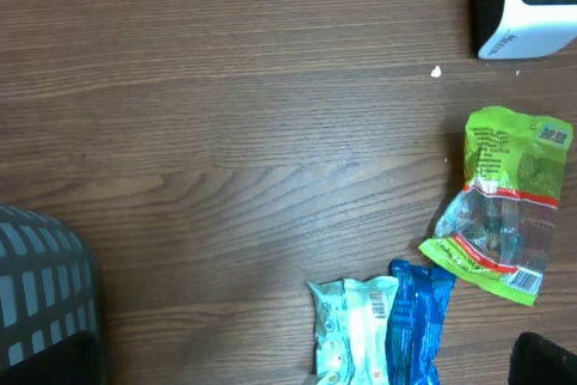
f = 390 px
Operator: Give the along-axis distance from the fingertip plane to the blue packet at (x=419, y=310). (in millimeters)
Robot: ~211 mm.
Operator: Does the blue packet at (x=419, y=310) lie on the left-hand or right-hand side of the gripper?
Robot: Right.
